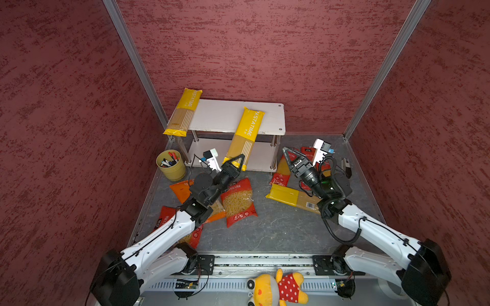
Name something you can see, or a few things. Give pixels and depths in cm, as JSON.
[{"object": "yellow pen cup", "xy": [170, 162], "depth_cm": 98.0}]
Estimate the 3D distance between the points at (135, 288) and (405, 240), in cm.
63.9
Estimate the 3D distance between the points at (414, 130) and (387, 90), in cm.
26.1
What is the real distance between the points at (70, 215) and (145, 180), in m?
0.419
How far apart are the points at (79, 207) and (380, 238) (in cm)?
89.8
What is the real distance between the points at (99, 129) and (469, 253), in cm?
130.4
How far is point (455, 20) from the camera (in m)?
0.613
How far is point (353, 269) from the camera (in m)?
0.625
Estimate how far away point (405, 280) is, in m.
0.436
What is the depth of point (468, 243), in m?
0.575
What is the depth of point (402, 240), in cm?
44.6
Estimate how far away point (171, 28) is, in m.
0.786
